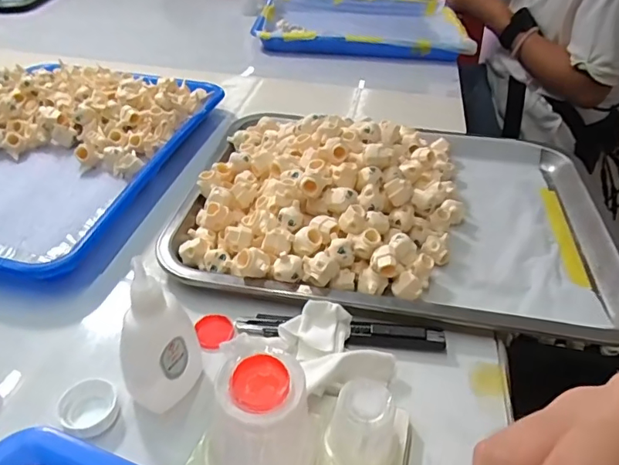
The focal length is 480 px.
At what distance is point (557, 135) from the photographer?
3.115 feet

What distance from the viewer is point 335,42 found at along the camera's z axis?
704 millimetres

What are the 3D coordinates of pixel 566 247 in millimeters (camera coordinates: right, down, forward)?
(212, 12, 401)

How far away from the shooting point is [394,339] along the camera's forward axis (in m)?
0.311

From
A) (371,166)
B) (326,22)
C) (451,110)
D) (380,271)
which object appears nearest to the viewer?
(380,271)

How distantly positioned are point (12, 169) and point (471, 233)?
1.358ft

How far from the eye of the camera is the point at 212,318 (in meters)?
0.326

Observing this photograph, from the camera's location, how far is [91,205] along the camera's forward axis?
0.412 m

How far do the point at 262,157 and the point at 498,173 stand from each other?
0.242 m

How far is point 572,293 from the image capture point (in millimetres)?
354

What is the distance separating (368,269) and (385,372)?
2.98 inches

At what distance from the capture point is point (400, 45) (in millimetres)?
710

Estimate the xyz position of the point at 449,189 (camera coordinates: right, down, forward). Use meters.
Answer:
(0.124, -0.038, 0.429)

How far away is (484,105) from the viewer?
0.977 metres

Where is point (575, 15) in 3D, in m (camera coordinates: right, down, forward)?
(0.442, -0.361, 0.806)

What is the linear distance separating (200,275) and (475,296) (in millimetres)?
199

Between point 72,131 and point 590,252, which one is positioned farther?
point 72,131

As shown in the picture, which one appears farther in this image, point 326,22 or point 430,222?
point 326,22

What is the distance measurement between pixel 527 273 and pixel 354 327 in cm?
15.2

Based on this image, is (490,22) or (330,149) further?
(490,22)

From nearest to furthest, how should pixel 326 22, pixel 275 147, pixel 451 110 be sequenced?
pixel 275 147 < pixel 451 110 < pixel 326 22

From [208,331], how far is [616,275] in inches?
11.84

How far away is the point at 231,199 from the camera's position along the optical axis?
1.277 ft
